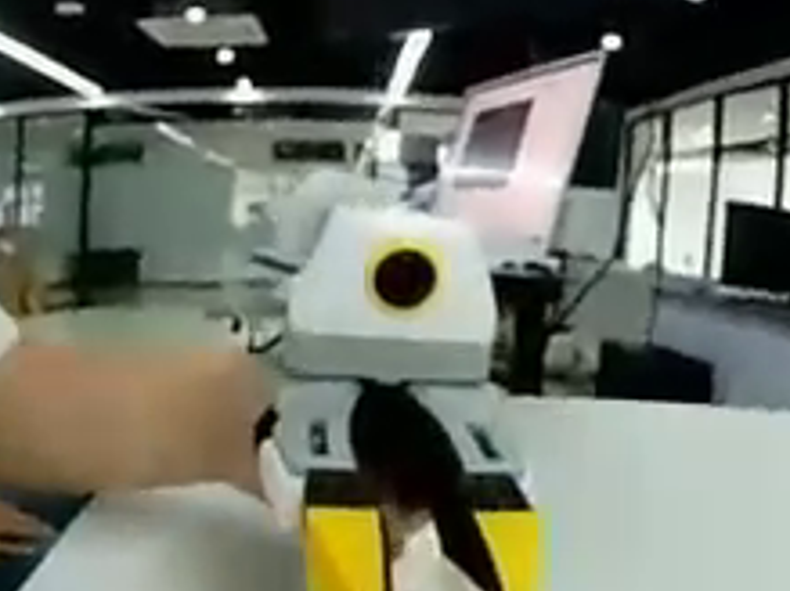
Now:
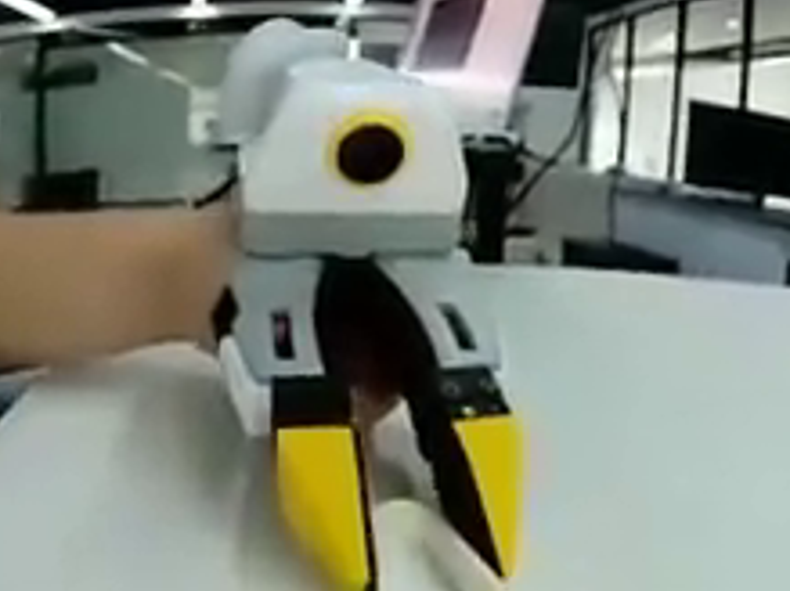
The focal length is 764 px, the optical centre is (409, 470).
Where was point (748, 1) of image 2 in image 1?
[784, 95]
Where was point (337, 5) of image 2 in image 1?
[379, 94]
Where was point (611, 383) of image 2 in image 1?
[641, 549]
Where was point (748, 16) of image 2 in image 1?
[784, 109]
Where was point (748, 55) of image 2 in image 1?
[784, 149]
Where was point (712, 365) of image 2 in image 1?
[744, 521]
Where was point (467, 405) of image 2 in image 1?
moved
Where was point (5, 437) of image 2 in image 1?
out of view
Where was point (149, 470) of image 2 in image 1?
out of view
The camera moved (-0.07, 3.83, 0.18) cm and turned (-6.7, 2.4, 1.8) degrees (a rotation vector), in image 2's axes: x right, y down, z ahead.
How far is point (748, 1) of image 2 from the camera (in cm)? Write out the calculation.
Same point in image 1: (784, 95)
Lens distortion: too large to triangulate
Depth by eye ≈ 407.5 cm
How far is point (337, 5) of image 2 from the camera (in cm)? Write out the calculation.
Same point in image 1: (379, 94)
Lens distortion: too large to triangulate
Depth by eye ≈ 477.4 cm
